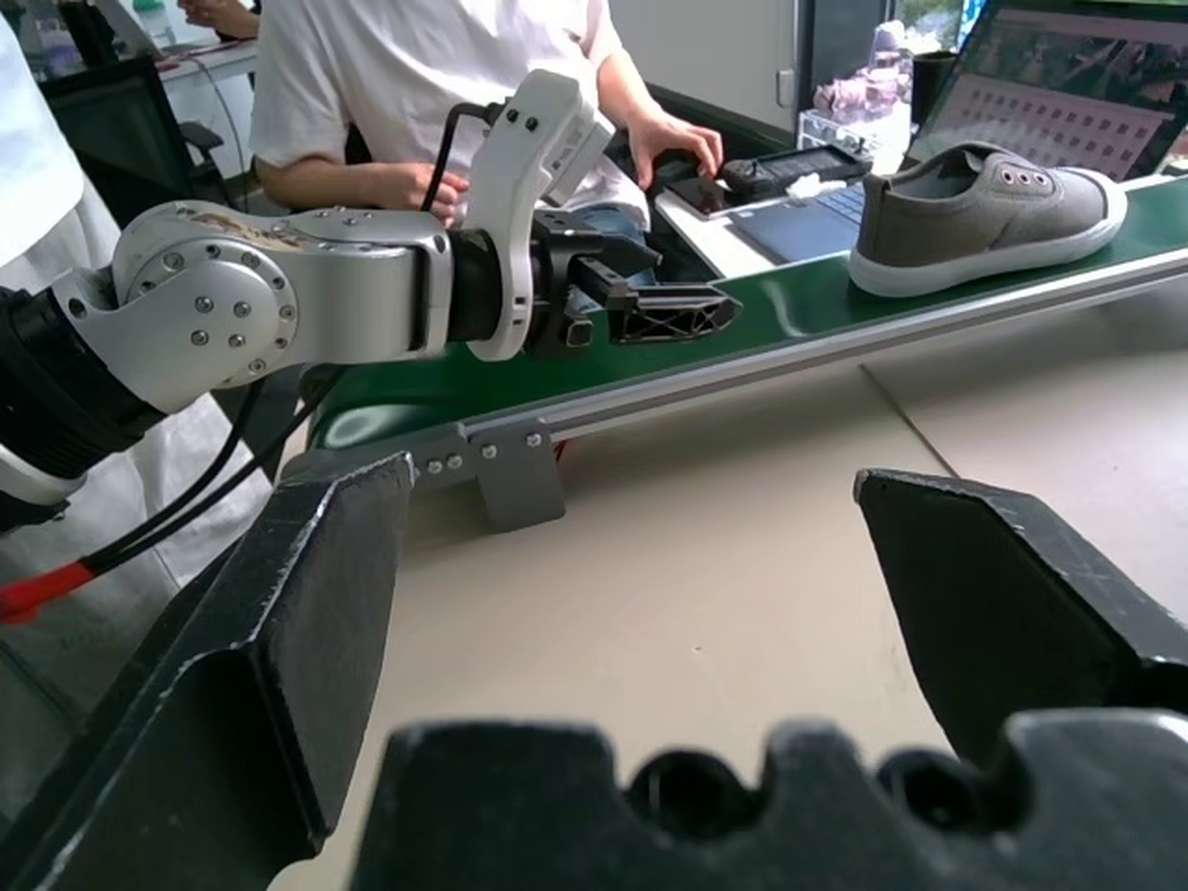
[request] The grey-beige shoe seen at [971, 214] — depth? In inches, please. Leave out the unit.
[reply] 14.1
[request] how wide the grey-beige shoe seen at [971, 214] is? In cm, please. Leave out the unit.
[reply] 6.8
